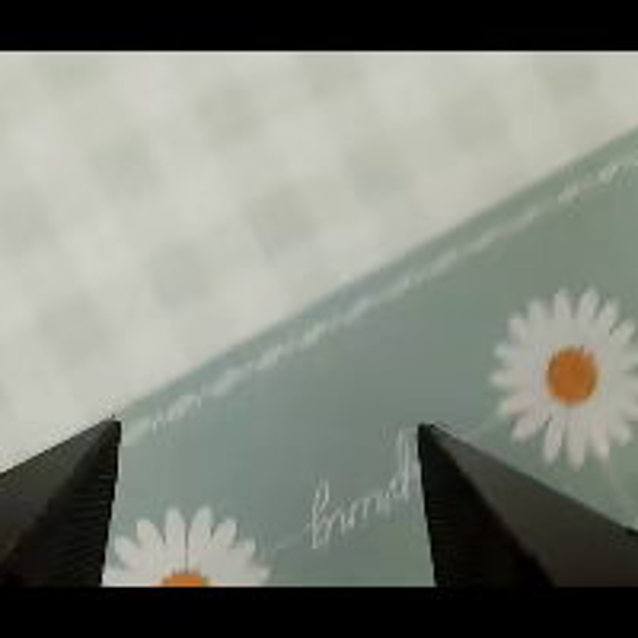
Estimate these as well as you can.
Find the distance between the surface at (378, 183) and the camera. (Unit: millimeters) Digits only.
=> 548
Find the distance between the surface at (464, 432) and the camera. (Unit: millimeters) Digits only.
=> 556
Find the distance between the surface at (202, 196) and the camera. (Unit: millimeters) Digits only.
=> 526
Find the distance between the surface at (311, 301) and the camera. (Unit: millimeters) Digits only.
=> 540
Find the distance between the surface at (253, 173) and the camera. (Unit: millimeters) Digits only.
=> 532
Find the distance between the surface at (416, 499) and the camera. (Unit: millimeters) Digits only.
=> 544
